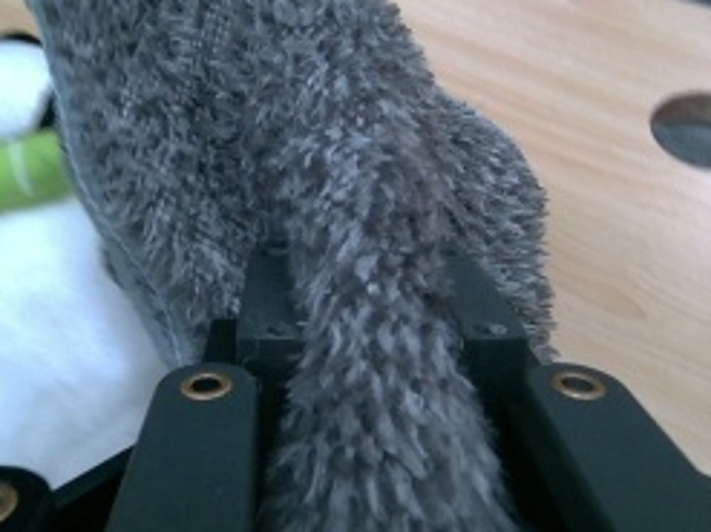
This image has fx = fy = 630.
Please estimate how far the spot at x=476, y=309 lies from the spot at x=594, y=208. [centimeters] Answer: 21.0 cm
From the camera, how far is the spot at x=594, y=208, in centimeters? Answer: 27.4 cm
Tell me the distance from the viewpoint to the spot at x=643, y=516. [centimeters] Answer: 5.5 cm
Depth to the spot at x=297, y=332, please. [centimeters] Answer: 7.7 cm
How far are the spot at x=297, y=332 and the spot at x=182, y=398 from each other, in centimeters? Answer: 1.6 cm
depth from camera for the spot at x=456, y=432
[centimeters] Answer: 6.8 cm
